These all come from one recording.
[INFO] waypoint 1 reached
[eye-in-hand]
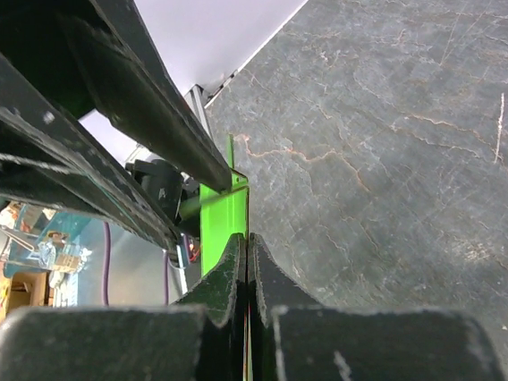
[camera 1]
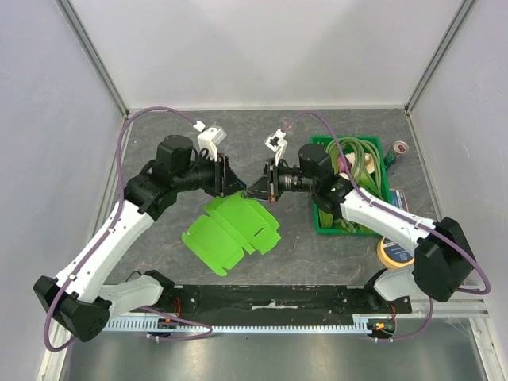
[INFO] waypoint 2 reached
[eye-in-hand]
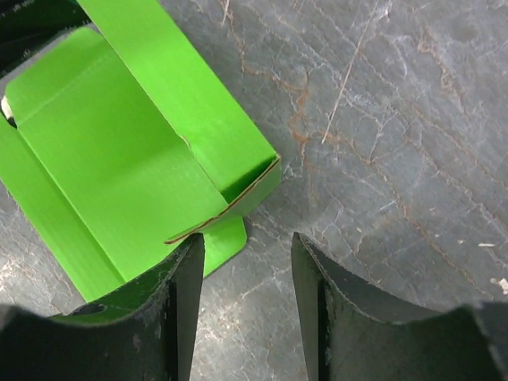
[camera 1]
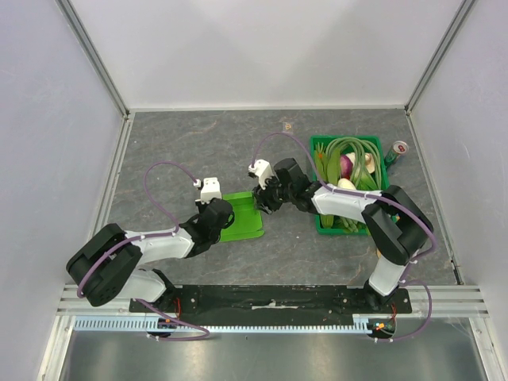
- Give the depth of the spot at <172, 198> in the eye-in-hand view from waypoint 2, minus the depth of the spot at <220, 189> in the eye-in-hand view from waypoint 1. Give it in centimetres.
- 6.3 cm.
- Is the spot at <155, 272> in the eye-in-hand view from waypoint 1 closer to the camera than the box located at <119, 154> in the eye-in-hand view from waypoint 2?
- No.
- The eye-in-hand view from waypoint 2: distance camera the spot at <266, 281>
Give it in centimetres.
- 19.5 cm.
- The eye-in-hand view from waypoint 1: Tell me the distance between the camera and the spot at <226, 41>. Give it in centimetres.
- 66.5 cm.
